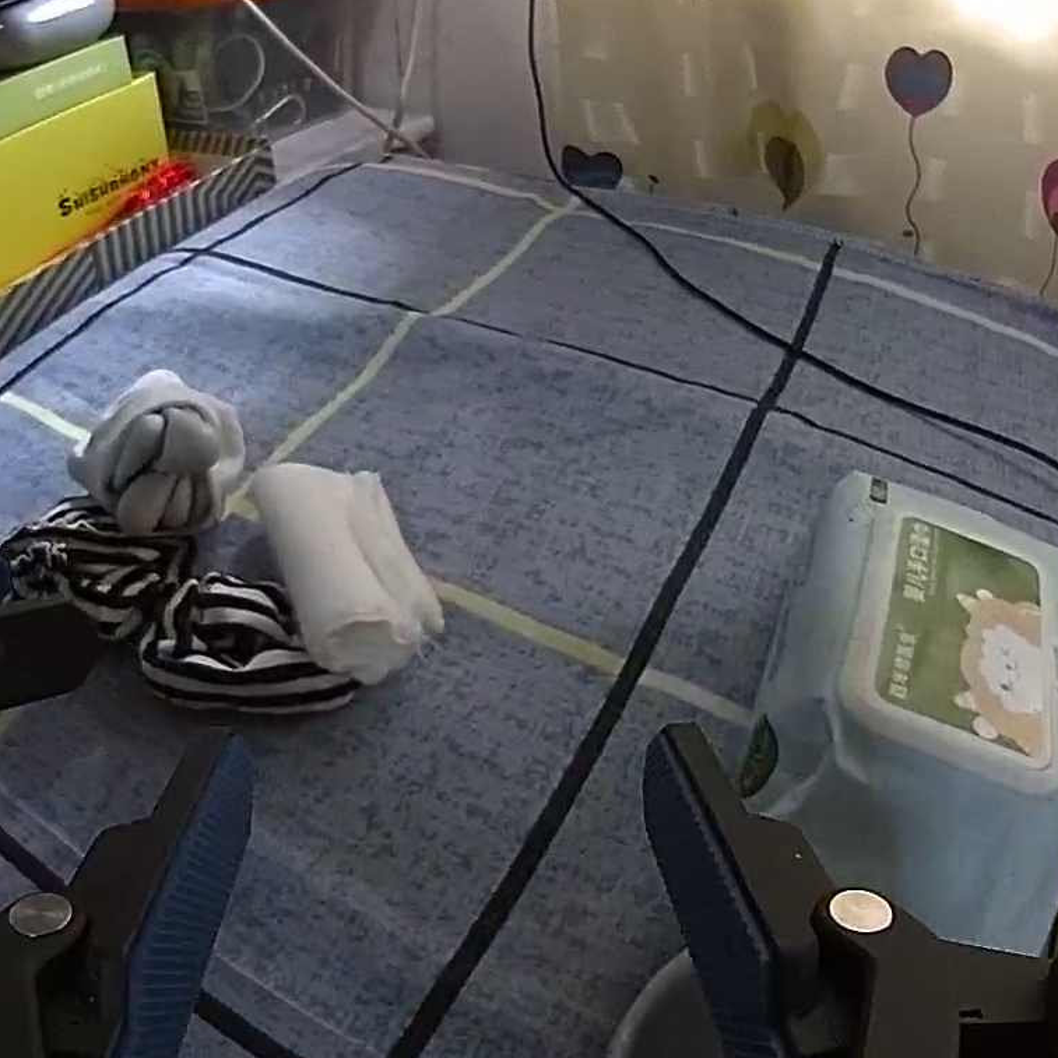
Which side should I shove the white cloth seen at column 161, row 463 from, left or right, so it slides out of the frame across the closer side edge? right
From which side should air be blown at the white cloth seen at column 161, row 463 to move it toward the photo's middle, left or right? left
Going by the picture, should the white towel seen at column 362, row 596 be shifted right or left to make it less off-centre? right
Rotate the picture 90 degrees anticlockwise: which edge, top or bottom, is the white towel seen at column 362, row 596 now closer to? bottom
